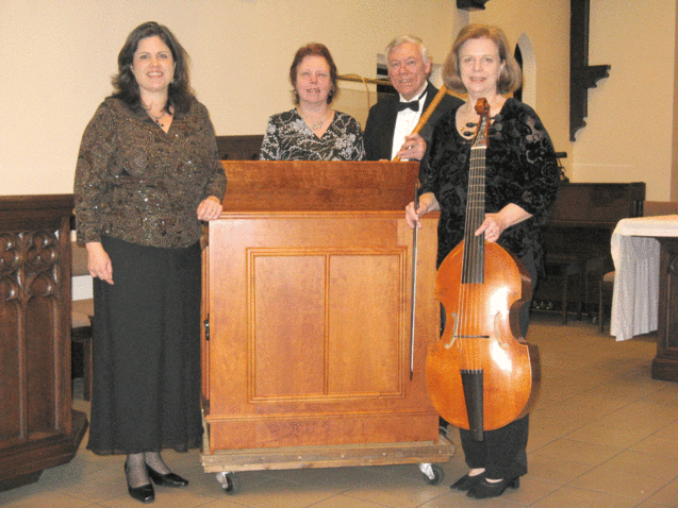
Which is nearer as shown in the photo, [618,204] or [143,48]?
[143,48]

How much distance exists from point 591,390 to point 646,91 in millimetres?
6343

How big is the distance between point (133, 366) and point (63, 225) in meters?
0.61

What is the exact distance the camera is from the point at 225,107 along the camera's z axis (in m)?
5.96

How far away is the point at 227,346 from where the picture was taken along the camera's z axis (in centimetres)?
284

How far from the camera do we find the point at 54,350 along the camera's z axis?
2.93 m

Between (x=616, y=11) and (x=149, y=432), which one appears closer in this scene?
(x=149, y=432)

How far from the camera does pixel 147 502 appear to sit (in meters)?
2.76

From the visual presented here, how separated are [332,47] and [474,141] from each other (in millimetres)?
4507

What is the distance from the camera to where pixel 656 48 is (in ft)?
31.6

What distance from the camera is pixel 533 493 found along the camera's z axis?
2869 mm

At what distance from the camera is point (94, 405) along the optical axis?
2.77 m

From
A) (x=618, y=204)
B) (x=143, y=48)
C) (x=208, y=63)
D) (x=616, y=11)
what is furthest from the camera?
(x=616, y=11)

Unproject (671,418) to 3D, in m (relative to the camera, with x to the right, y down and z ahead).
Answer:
(1.65, 0.82, 3.95)

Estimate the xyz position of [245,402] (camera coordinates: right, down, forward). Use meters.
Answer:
(-0.34, 0.53, 2.85)

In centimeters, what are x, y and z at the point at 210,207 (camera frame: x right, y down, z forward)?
(-44, -16, 271)

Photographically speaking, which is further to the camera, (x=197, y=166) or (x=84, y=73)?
(x=84, y=73)

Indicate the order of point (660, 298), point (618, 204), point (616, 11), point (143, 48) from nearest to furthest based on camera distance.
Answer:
point (143, 48) < point (660, 298) < point (618, 204) < point (616, 11)

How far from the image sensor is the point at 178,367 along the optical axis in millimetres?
2832

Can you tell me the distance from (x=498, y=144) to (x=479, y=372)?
76 centimetres

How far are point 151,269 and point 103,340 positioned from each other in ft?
0.97

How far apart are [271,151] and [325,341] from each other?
83cm

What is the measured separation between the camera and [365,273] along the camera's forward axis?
2.90 m
